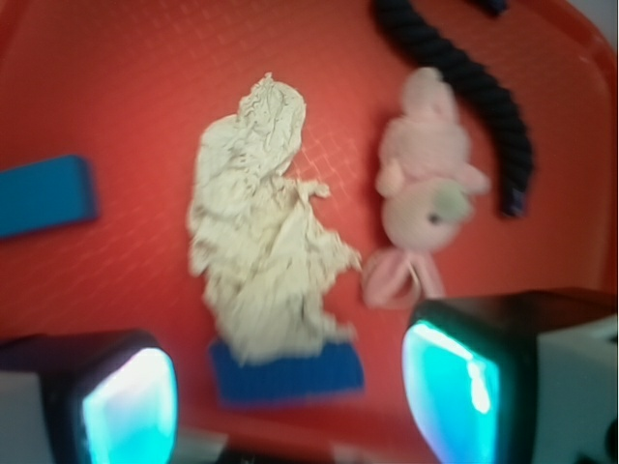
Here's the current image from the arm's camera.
<question>Do you think the surface at [550, 279] or the surface at [72, 88] is closer to the camera?</question>
<answer>the surface at [72, 88]</answer>
<question>Along the viewing direction, how far away is the surface at [506, 261]? No need to be exact.</question>
<answer>18 cm</answer>
<question>What's the range from the camera to the surface at [104, 217]? No need to be exact.</question>
<answer>15 cm</answer>
